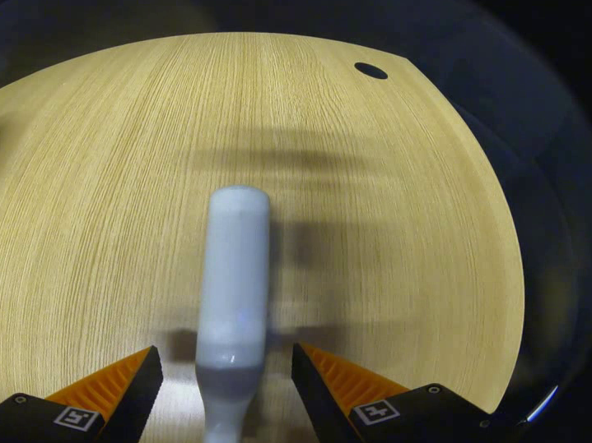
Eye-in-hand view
The point at column 279, row 77 from the table seen at column 100, row 228, distance? (in centimetres) Number only. Answer: 25.7
Can you tell how far the point at column 44, row 260 is from the camera? (in centimetres) Number only. Answer: 13.3
What's the camera depth reading for the point at column 25, row 316? (in centimetres) Number only. Answer: 10.9
Which is farther from the spot the photo was taken from, the table seen at column 100, row 228 or the point at column 380, row 150? Answer: point at column 380, row 150
Seen from the camera, which is farther off, the point at column 279, row 77 or the point at column 260, row 435? Answer: point at column 279, row 77
Work out how far the point at column 402, row 276 is from the camera's viewpoint. (in centimetres) Number only. Answer: 18.2
